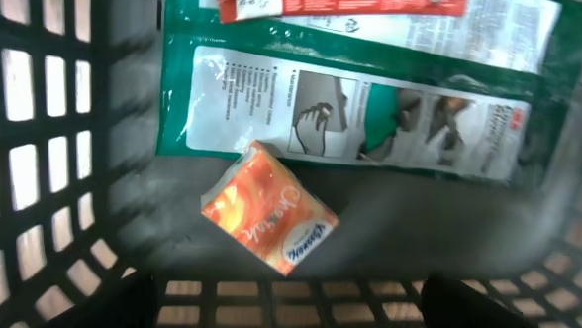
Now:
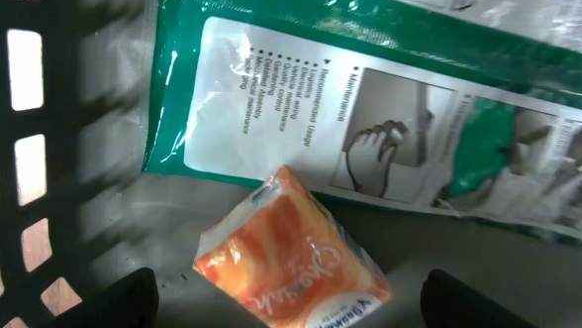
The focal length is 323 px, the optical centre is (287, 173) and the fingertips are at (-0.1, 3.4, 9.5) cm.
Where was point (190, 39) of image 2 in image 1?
[185, 60]
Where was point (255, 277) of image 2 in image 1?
[245, 214]
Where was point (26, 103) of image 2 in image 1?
[82, 108]
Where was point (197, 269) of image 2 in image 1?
[204, 213]
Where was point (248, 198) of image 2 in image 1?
[234, 164]
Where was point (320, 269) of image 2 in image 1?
[287, 203]
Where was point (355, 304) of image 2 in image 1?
[315, 228]
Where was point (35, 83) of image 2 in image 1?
[86, 96]
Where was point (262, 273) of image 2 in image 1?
[249, 209]
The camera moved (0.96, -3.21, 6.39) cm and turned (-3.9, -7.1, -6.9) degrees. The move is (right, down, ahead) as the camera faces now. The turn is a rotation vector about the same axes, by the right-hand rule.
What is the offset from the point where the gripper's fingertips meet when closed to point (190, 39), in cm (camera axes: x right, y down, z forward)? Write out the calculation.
In image 1: (185, 60)
Lens distortion: small
With the camera's turn undone = (185, 60) rotated by (3.9, 7.1, 6.9) degrees = (241, 29)
Parallax in x = 241 - 190 = 51 px
Pixels from centre = 241 - 287 = -46 px
Depth = (focal length * move right - pixels from centre * move ahead) / parallax = (323 * 0.96 - (-46) * 6.39) / 51 = (310.08 - (-293.94)) / 51 = 604.02 / 51 = 11.8 cm
Right of the camera = (x - centre x) * depth / focal length = (190 - 287) * 11.8 / 323 = -3.5 cm
Down from the camera = (y - centre y) * depth / focal length = (39 - 173) * 11.8 / 323 = -4.9 cm
From the fingertips = (right, down, depth) - fingertips = (-3.5, -4.9, 11.8) - (-0.1, 3.4, 9.5) = (-3.4, -8.3, 2.3) cm
If I closed now, would that point be between the fingertips? no
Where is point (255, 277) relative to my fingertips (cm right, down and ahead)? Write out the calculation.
In image 1: (245, 214)
Lens distortion: small
With the camera's turn undone = (245, 214) rotated by (3.9, 7.1, 6.9) degrees = (282, 189)
Parallax in y = 189 - 277 = -88 px
Pixels from centre = 189 - 173 = 16 px
Depth = (focal length * move down - pixels from centre * move ahead) / parallax = (323 * (-3.21) - 16 * 6.39) / (-88) = (-1036.83 - 102.24) / (-88) = -1139.07 / (-88) = 12.9 cm
Right of the camera = (x - centre x) * depth / focal length = (255 - 287) * 12.9 / 323 = -1.3 cm
Down from the camera = (y - centre y) * depth / focal length = (277 - 173) * 12.9 / 323 = 4.2 cm
From the fingertips = (right, down, depth) - fingertips = (-1.3, 4.2, 12.9) - (-0.1, 3.4, 9.5) = (-1.2, 0.8, 3.4) cm
If I closed now, would that point be between the fingertips? no
